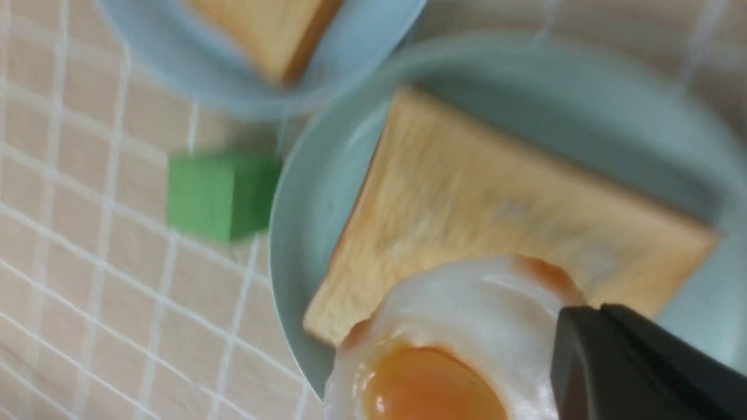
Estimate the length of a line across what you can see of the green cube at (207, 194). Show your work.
Physical span ≈ 4.6 cm
Endpoints: (167, 193), (272, 198)
Span in the image = sqrt((272 - 167)^2 + (198 - 193)^2) = 105 px
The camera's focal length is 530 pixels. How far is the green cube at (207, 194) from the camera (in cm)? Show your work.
Depth = focal length * physical span / span in the image = 530 * 4.6 / 105 = 23.2 cm
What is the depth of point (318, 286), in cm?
25.3
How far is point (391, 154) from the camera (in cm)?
20.5
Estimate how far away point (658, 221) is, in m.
0.172
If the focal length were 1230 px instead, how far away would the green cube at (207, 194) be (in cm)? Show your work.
Depth = focal length * physical span / span in the image = 1230 * 4.6 / 105 = 53.9 cm
